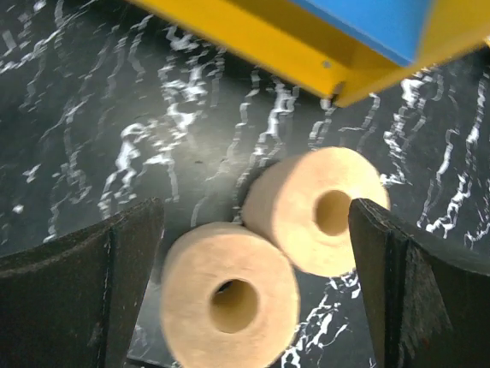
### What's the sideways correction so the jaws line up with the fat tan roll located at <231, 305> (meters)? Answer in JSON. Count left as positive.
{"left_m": 0.029}

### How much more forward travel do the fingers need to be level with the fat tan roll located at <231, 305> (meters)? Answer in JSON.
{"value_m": 0.009}

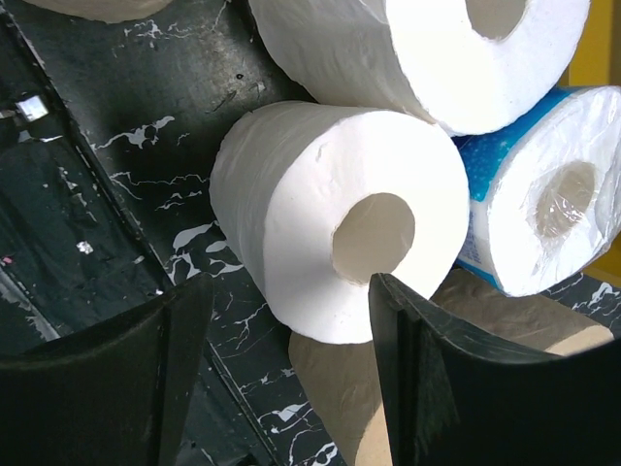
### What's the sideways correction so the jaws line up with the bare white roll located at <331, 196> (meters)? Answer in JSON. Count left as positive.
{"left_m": -0.016}

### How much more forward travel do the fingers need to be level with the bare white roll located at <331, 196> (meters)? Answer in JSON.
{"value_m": 0.023}

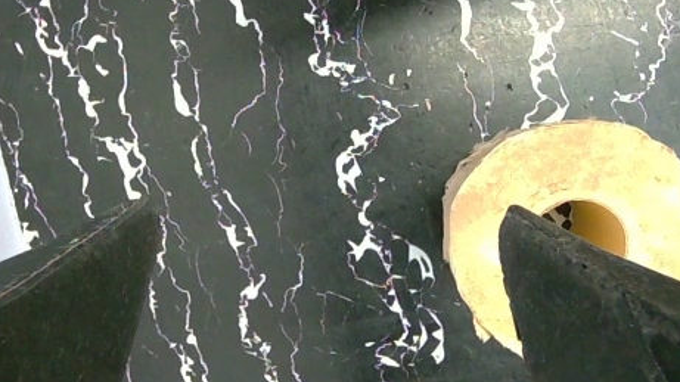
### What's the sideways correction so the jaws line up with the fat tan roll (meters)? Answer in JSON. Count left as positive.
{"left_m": -0.135}

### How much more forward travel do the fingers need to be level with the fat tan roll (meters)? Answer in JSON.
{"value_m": 0.057}

